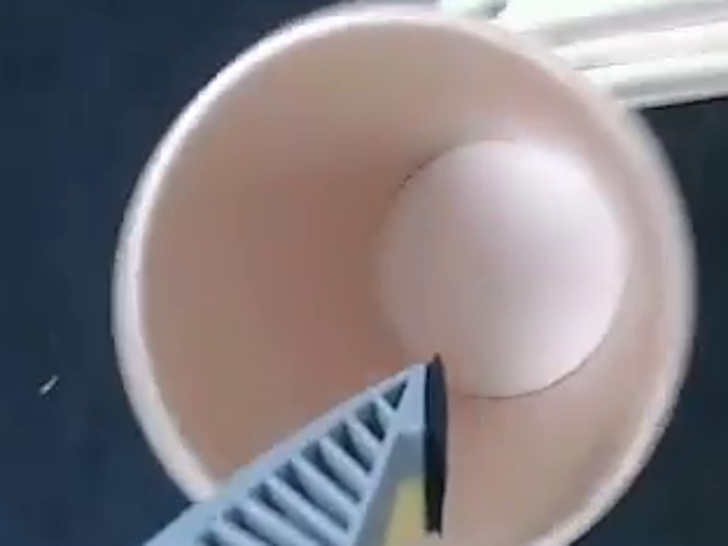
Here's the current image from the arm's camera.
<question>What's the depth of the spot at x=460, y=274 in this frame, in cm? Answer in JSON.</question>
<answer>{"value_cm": 21.4}</answer>
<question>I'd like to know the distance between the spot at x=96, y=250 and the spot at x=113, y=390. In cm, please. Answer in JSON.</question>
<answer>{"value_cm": 3.1}</answer>
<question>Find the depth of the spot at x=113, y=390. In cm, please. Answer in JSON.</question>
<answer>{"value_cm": 24.3}</answer>
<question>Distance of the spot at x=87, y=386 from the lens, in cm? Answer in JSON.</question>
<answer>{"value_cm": 24.4}</answer>
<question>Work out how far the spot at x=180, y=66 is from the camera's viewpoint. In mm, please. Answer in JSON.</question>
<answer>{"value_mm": 230}</answer>
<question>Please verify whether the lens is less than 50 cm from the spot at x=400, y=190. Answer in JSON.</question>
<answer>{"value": true}</answer>
